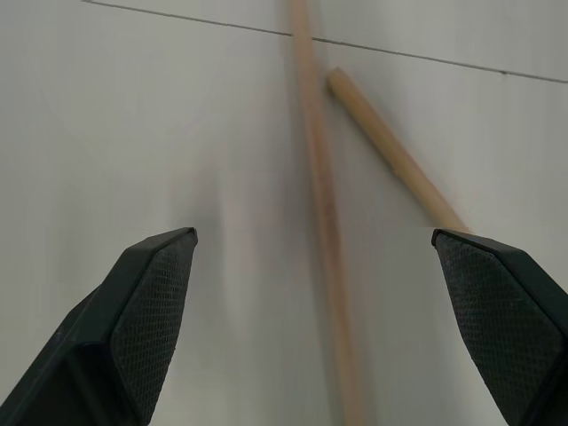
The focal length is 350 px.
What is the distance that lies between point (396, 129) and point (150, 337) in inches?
4.75

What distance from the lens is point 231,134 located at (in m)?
0.14

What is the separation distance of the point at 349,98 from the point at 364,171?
3.2 cm

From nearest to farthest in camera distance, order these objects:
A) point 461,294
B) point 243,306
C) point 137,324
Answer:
point 137,324 → point 461,294 → point 243,306

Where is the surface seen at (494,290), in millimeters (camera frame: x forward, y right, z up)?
(73, 44, -16)

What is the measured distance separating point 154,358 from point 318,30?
14.0 centimetres

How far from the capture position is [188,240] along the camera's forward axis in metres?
0.10

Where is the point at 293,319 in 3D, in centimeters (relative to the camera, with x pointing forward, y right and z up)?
(12.3, 0.3, -3.7)

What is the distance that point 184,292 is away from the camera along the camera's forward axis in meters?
0.09

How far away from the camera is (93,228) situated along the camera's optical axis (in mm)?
120

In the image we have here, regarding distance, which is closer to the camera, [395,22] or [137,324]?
[137,324]

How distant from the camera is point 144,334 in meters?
0.07

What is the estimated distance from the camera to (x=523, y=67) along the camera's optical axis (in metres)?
0.16

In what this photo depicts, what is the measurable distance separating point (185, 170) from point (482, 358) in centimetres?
10.7

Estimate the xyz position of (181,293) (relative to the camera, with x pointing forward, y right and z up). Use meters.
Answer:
(0.091, -0.027, -0.021)

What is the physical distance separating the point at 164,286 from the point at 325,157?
0.270ft

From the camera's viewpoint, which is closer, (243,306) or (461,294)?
(461,294)

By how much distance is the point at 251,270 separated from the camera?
0.12 m

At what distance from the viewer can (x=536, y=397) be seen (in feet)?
0.20

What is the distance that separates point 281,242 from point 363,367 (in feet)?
0.17

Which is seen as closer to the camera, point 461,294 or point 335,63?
point 461,294

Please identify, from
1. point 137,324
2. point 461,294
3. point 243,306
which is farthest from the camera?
point 243,306

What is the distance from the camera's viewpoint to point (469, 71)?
0.16 metres
